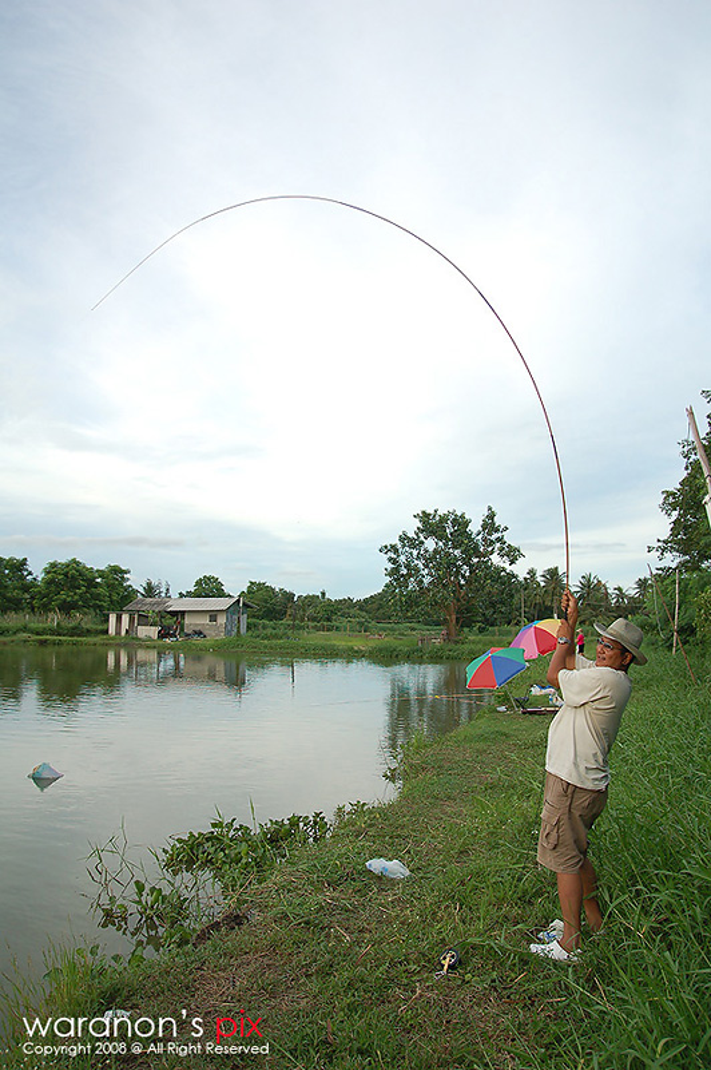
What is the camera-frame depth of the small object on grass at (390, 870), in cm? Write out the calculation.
Edges: (365, 866), (409, 871)
Real size across the line of sight ≈ 30.8 cm
Size in the image = √((409 − 365)² + (871 − 866)²) = 44 px
Focal length ≈ 660 px
Depth = focal length × real size ÷ size in the image = 660 × 30.8 ÷ 44 = 462.0 cm
